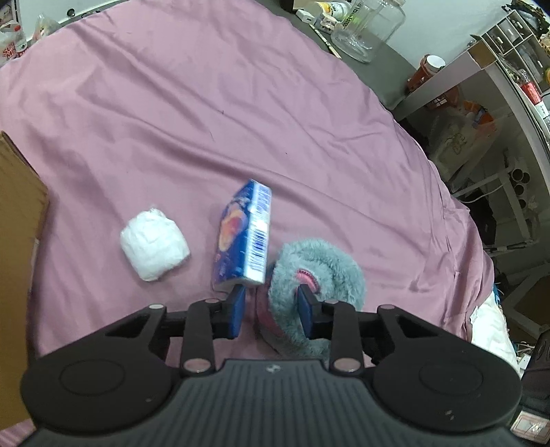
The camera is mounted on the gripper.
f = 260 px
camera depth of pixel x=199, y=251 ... 199 millimeters
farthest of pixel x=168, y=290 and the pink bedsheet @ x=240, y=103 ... the pink bedsheet @ x=240, y=103
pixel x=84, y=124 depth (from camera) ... 187 millimeters
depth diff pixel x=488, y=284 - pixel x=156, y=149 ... 134 millimeters
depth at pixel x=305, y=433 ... 39 millimeters
